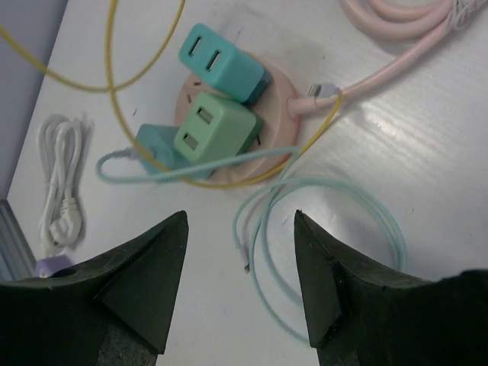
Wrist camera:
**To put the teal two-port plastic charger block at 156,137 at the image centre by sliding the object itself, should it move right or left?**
Right.

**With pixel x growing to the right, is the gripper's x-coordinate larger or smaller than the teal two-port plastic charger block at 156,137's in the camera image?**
Larger.

